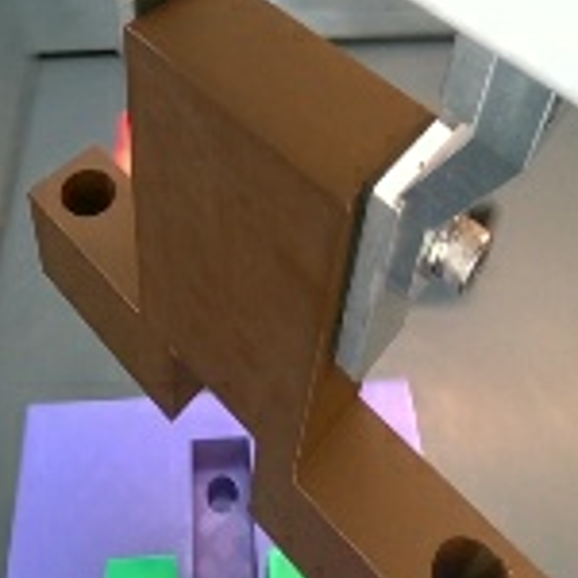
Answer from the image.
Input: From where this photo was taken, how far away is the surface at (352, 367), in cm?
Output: I'd say 13.6 centimeters.
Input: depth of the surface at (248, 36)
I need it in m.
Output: 0.138 meters, roughly.
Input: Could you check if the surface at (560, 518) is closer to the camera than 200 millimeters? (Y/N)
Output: N
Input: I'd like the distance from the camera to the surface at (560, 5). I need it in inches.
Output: It's 2.8 inches away.
